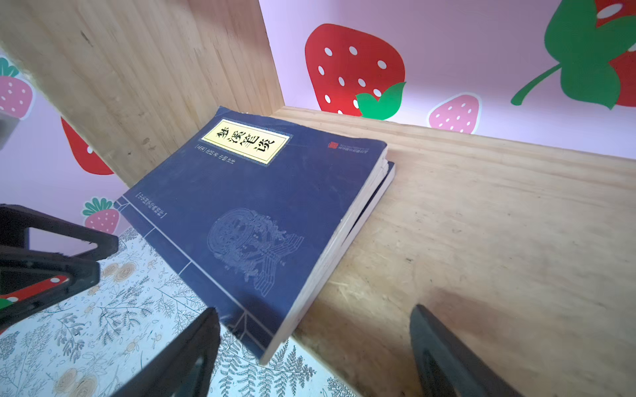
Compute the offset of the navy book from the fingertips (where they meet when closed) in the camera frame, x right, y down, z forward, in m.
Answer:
[-0.044, -0.041, 0.051]
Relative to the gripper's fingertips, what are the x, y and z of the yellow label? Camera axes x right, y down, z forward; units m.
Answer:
[-0.048, -0.090, 0.095]
